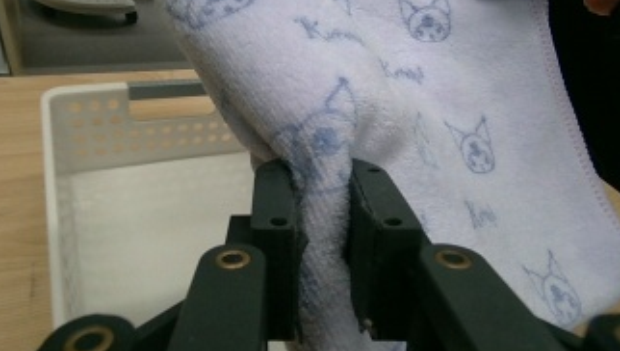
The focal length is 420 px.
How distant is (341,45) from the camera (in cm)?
11.7

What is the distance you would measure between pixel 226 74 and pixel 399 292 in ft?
0.21

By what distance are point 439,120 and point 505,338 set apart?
12.8 cm

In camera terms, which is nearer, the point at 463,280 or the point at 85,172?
the point at 463,280

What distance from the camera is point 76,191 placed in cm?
34.1

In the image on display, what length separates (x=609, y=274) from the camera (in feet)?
0.60

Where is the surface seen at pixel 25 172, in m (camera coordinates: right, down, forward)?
(-0.248, -0.002, 0.344)

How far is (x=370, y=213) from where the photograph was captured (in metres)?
0.08

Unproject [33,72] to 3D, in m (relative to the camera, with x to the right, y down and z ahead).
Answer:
(-0.942, -0.352, 1.337)

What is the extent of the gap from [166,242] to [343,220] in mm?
266

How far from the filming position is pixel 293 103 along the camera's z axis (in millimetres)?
97

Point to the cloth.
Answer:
(328,199)

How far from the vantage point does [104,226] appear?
324 millimetres

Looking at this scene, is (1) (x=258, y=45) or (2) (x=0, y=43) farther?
(2) (x=0, y=43)

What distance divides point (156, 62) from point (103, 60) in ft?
0.64

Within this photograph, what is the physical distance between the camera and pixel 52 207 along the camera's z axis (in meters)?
0.23

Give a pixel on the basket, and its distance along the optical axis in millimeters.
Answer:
[97,132], 341 millimeters

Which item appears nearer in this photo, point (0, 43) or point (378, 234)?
point (378, 234)

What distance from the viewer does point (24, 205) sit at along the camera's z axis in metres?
0.32
